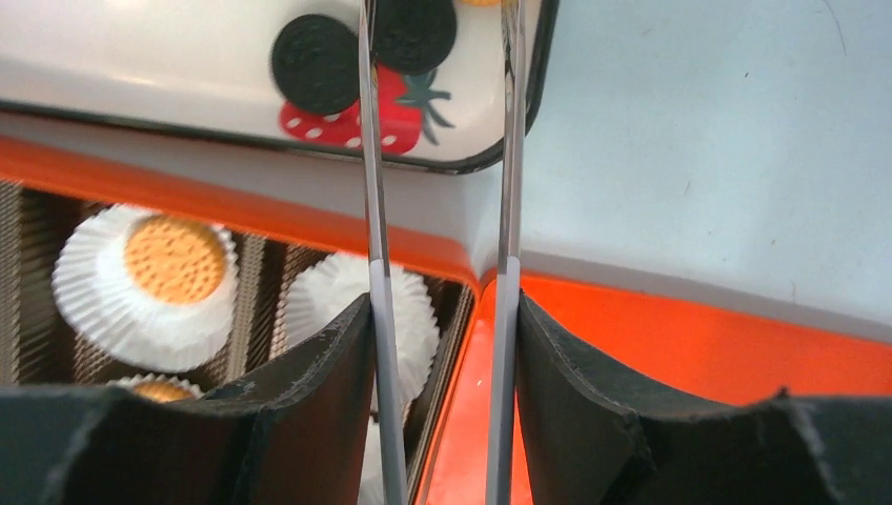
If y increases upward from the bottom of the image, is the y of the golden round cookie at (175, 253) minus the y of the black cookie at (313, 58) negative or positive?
negative

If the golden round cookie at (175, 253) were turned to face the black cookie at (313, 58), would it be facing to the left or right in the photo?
right

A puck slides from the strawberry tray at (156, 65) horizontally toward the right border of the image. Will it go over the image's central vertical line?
yes

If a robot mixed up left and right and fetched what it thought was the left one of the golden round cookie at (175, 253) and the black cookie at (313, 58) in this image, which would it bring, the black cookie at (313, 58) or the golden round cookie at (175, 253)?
the black cookie

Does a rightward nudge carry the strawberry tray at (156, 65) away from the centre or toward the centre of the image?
toward the centre

